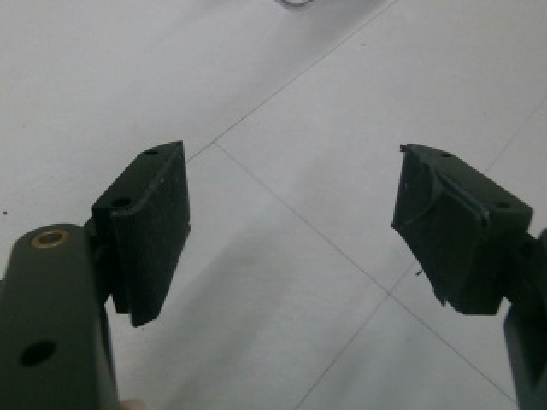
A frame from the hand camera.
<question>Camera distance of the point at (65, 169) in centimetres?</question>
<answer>~14.9 centimeters</answer>
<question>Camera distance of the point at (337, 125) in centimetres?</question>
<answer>~16.6 centimeters</answer>
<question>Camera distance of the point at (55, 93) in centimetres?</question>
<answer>~16.7 centimeters</answer>
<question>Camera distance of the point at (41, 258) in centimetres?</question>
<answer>~7.0 centimeters</answer>
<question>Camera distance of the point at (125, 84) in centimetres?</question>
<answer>~17.1 centimeters</answer>
